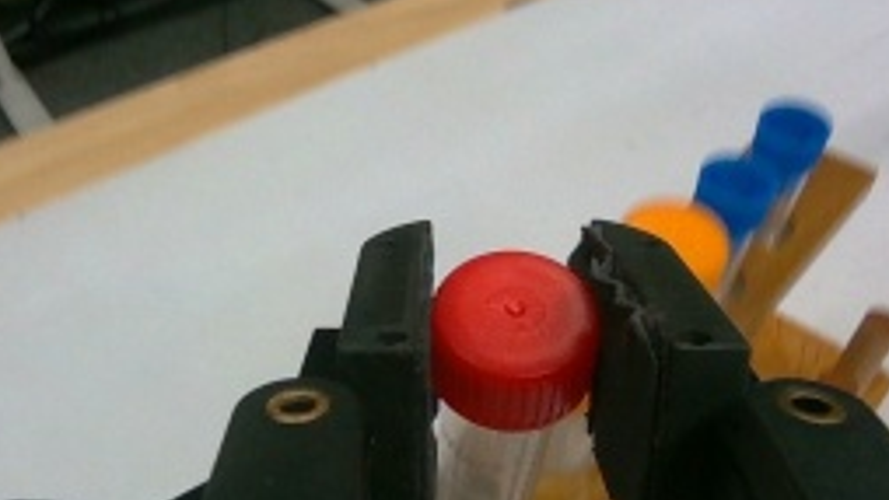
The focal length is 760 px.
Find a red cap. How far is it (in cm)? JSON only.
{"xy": [512, 305], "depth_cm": 8.8}
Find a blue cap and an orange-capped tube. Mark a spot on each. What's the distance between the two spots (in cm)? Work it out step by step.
Blue cap: at (740, 183), depth ≈ 16.2 cm
Orange-capped tube: at (677, 218), depth ≈ 14.6 cm
Offset across the image ≈ 2.0 cm
Depth offset = 16.2 - 14.6 = 1.6 cm
Distance = sqrt(offset across the image^2 + depth offset^2) = sqrt(2.0^2 + 1.6^2) = 2.6 cm
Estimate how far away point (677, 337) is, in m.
0.07
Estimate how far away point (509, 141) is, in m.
0.38
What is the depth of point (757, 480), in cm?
6.6
